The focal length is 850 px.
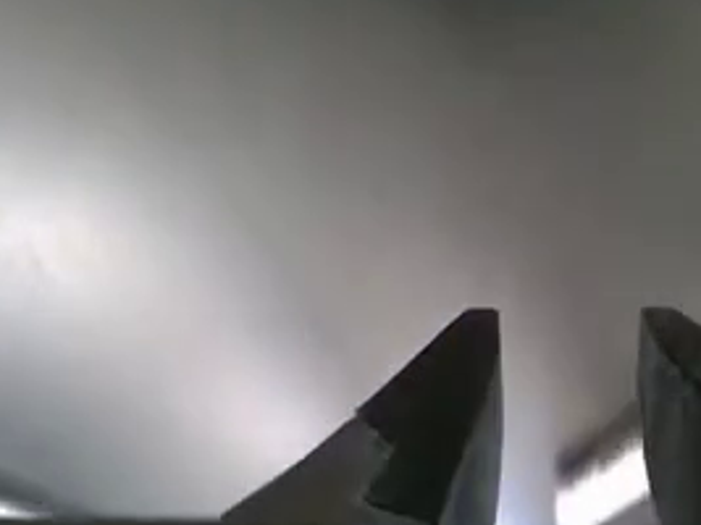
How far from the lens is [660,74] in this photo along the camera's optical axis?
0.13 metres

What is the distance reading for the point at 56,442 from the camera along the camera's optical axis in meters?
0.20

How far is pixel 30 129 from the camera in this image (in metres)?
0.15

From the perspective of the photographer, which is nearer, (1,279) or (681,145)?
(681,145)

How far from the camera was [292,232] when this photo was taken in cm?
15.6

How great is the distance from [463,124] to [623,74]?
2.7 centimetres

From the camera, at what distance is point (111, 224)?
15.9 cm

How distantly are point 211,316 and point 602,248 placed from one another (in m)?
0.08

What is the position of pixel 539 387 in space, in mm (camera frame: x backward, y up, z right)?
(-178, -26, 40)

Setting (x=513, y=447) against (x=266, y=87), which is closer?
(x=266, y=87)

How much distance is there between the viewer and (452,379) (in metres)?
0.08

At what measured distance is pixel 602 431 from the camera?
0.19 m

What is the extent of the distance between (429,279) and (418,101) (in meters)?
0.04

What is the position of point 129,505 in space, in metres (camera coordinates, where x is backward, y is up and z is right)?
(-0.215, -0.057, -0.051)

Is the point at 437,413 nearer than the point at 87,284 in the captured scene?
Yes

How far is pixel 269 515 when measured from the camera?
2.40 inches

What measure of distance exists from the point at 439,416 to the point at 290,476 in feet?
0.05

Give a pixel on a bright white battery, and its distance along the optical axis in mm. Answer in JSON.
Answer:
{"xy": [597, 494], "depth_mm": 201}
